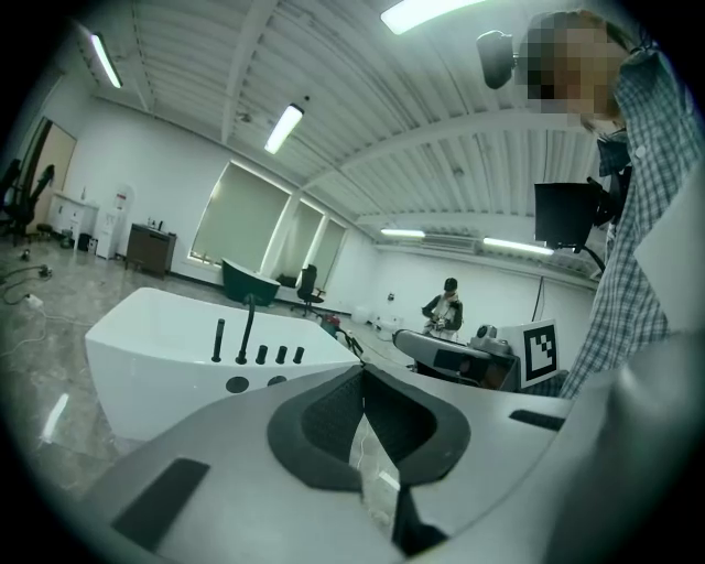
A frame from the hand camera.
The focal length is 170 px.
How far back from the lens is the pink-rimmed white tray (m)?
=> Not in frame
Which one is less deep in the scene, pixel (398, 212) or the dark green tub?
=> dark green tub
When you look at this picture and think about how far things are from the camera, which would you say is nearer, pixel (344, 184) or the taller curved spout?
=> taller curved spout
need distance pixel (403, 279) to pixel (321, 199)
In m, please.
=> 3.29
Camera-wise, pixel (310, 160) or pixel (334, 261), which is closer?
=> pixel (310, 160)
